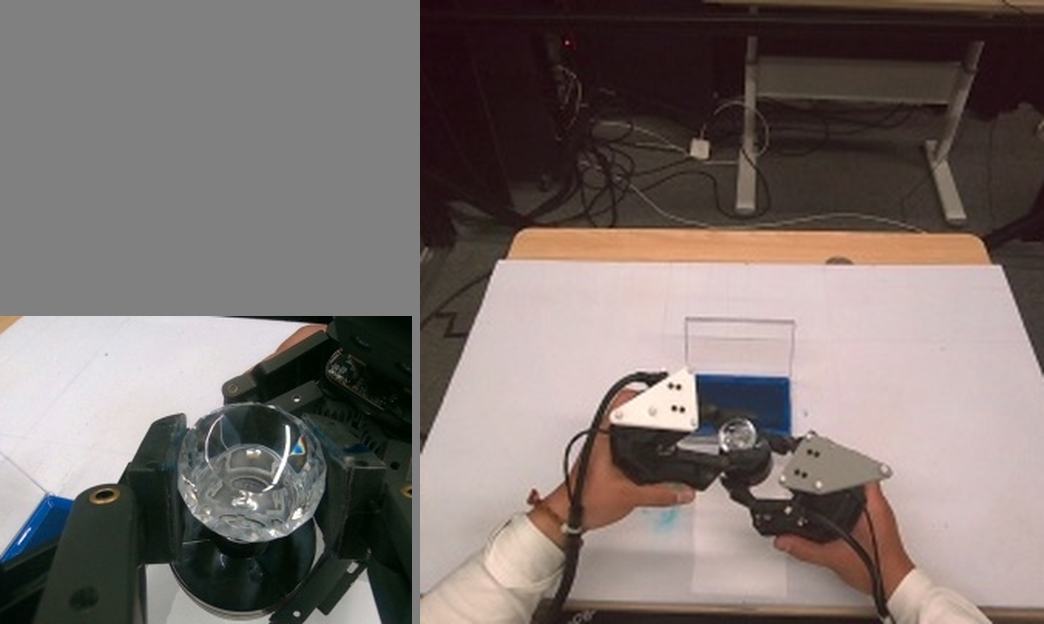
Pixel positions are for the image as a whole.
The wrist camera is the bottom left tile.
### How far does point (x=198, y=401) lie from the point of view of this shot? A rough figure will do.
Looks like 36 centimeters.

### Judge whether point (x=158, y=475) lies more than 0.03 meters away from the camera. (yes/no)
yes

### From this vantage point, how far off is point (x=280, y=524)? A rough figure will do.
Approximately 8 centimeters.

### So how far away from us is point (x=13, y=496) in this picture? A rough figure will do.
Somewhere near 29 centimeters.

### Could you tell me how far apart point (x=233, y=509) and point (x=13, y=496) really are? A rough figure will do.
Roughly 26 centimeters.

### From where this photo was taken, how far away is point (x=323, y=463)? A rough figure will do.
9 centimeters from the camera.

